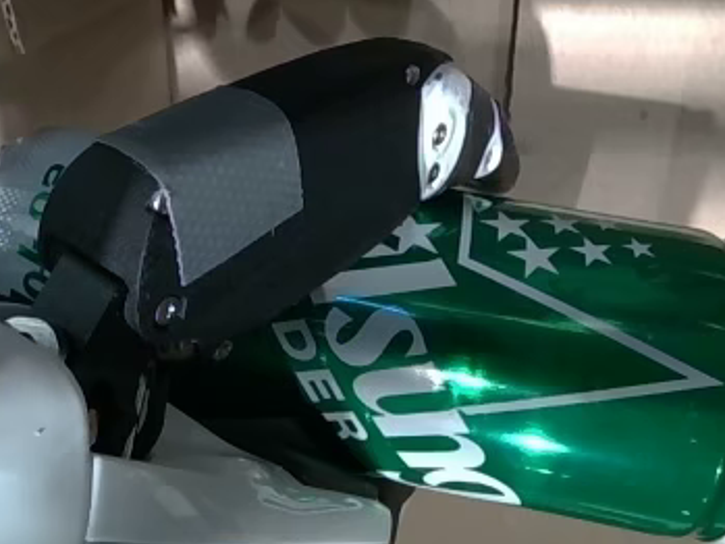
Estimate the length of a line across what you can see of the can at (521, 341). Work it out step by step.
True span ≈ 4.7 cm
Edges: (489, 498), (549, 207)
Apparent span = sqrt((549 - 489)^2 + (498 - 207)^2) = 297 px
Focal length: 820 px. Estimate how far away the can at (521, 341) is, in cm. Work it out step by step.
Depth = focal length * true span / apparent span = 820 * 4.7 / 297 = 13.0 cm
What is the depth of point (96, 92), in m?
0.239
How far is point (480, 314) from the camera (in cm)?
12.5
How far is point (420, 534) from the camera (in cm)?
24.9
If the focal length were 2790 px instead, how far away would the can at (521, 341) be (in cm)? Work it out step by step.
Depth = focal length * true span / apparent span = 2790 * 4.7 / 297 = 44.2 cm
